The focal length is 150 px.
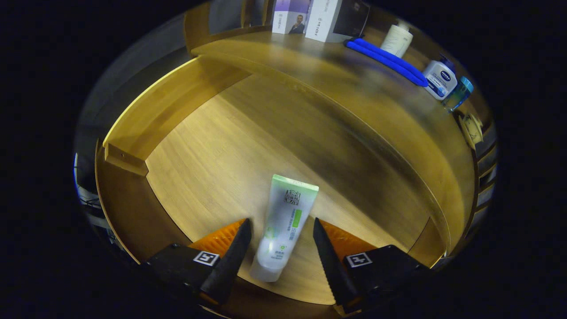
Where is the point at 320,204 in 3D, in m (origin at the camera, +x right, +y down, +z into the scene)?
(0.037, 0.051, 0.157)

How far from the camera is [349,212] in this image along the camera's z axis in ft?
0.512

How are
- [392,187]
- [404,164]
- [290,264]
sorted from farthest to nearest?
[392,187] > [290,264] > [404,164]

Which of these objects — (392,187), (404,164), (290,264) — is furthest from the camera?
(392,187)

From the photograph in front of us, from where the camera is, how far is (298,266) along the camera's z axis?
135 mm

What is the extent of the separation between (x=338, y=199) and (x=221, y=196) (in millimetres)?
137

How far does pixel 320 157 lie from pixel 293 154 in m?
0.032

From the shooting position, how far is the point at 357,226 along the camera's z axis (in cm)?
15.1

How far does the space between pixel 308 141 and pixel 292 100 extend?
78 mm

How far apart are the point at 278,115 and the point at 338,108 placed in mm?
125

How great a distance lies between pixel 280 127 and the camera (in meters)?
0.180

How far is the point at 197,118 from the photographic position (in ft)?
0.587

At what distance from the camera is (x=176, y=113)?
16.0 centimetres

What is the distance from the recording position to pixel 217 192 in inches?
6.09

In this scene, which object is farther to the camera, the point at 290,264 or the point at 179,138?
the point at 179,138

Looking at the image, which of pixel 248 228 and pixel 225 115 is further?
pixel 225 115

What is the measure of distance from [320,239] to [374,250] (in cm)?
5.5

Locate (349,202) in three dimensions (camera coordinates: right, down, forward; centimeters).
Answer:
(7.4, 5.2, 15.9)

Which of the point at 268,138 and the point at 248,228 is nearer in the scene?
the point at 248,228

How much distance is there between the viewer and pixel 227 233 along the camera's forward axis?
108mm

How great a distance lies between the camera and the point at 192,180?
15.5cm

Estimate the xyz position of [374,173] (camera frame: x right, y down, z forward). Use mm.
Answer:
(117, 12, 170)

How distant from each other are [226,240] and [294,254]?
0.293 feet
